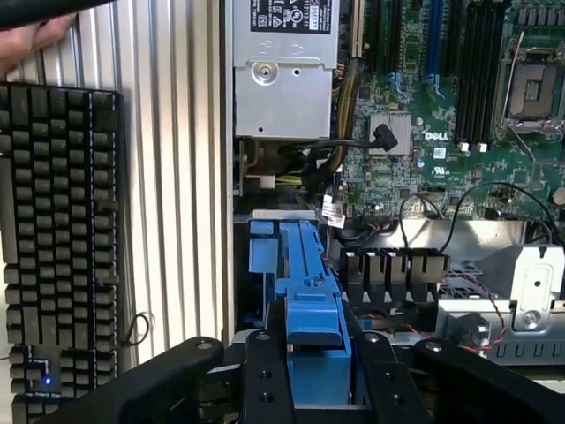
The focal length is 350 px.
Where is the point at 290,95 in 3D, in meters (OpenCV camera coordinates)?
(0.006, -0.078, 0.226)

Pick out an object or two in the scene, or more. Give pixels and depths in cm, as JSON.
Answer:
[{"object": "black keyboard", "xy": [58, 238], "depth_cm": 37.4}, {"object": "disk", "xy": [309, 300], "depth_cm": 12.6}]

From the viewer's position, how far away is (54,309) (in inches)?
15.30

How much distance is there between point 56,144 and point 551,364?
0.555 metres

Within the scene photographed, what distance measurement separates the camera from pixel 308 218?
252 millimetres

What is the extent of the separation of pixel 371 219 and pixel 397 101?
132 millimetres

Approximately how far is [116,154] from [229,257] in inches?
8.60

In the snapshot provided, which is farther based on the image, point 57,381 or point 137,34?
point 57,381

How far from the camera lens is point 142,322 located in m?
0.432

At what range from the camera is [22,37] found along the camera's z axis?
0.302m

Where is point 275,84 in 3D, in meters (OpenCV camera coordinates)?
(-0.004, -0.085, 0.224)

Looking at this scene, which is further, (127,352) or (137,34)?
(127,352)

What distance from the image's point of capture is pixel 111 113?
1.186ft

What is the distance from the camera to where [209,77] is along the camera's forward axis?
0.381m

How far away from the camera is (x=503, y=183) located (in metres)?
0.380

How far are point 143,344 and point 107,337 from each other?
0.053m

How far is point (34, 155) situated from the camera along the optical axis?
360mm

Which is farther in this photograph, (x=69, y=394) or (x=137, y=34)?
(x=69, y=394)
